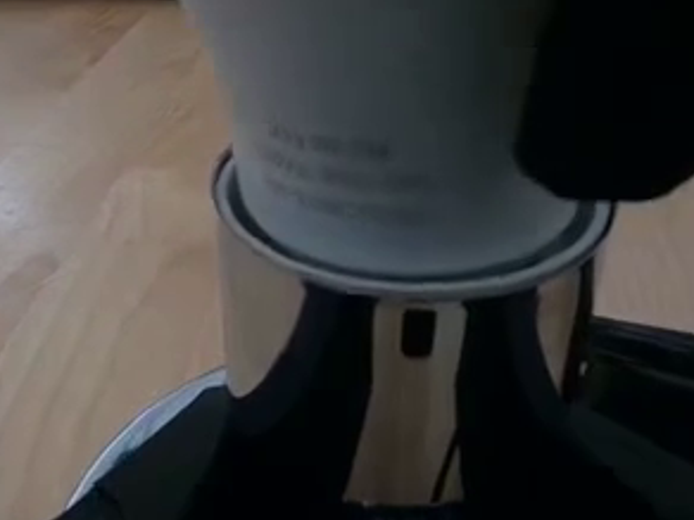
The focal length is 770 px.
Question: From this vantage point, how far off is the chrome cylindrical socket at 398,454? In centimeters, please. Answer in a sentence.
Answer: Relative to the camera, the chrome cylindrical socket at 398,454 sits at a depth of 7.6cm.

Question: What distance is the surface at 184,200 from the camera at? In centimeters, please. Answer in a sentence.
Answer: Seen from the camera, the surface at 184,200 lies at a depth of 23.2cm.

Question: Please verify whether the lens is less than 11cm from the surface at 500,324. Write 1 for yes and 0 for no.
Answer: 1

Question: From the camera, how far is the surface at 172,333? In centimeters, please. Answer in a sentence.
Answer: The surface at 172,333 is at a depth of 18.2cm.

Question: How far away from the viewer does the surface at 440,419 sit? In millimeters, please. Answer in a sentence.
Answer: Measured from the camera, the surface at 440,419 is 75mm away.

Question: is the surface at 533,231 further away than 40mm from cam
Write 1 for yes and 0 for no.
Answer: 1

